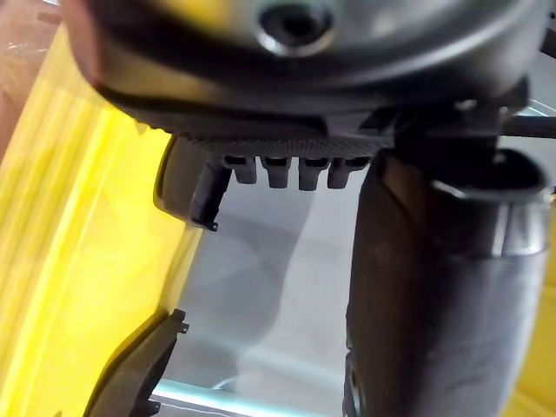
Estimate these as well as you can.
Let me know the depth of the point at (x=366, y=247). A rough figure will do.
Answer: about 6 cm
depth of the point at (x=534, y=199)
A rough figure will do.
Answer: about 4 cm
Let me know the depth of the point at (x=138, y=229). A rough figure will do.
Answer: about 22 cm
Distance of the point at (x=367, y=302) from the lens? A rough figure will do.
Answer: about 6 cm
Estimate the camera's range to the point at (x=478, y=294). A rough figure will do.
Answer: about 4 cm
distance from camera to the point at (x=516, y=29)? A rough figure will do.
Answer: about 4 cm
Guess how far the point at (x=259, y=137) is from the lens. A rough figure will do.
Answer: about 6 cm
